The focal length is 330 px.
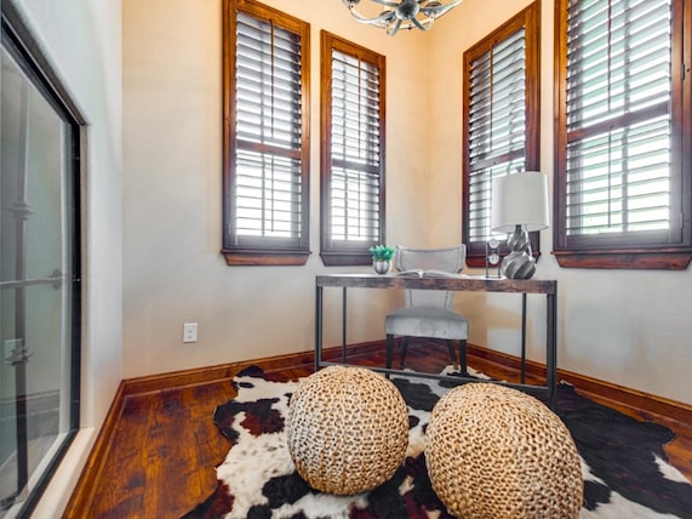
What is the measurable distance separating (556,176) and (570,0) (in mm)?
1114

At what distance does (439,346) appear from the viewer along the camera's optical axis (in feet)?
9.97

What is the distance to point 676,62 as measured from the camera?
5.46 feet

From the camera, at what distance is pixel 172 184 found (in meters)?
2.14

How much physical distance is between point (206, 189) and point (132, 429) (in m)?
1.46

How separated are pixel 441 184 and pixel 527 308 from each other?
4.37ft

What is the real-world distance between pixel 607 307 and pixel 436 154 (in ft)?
6.17

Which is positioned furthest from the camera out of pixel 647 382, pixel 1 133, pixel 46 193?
pixel 647 382

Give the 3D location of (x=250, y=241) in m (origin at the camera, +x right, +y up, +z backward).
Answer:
(-0.69, 0.13, -2.38)

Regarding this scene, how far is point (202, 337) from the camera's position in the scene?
87.7 inches

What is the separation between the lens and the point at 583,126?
2.06 meters

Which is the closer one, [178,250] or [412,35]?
[178,250]

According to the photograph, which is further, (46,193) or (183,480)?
(183,480)

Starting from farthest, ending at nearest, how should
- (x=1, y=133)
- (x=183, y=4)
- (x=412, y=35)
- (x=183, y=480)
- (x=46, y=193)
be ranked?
(x=412, y=35)
(x=183, y=4)
(x=183, y=480)
(x=46, y=193)
(x=1, y=133)

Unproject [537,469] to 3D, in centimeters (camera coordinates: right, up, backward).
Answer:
(49, -54, -84)

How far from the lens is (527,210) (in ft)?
5.47

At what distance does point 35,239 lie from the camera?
94 cm

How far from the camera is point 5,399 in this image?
0.74 meters

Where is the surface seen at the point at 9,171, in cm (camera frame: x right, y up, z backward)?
(-80, 21, -78)

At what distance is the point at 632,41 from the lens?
1832mm

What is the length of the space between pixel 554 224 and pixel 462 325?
93cm

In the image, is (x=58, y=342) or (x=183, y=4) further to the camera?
(x=183, y=4)

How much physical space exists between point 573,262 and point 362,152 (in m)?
1.81
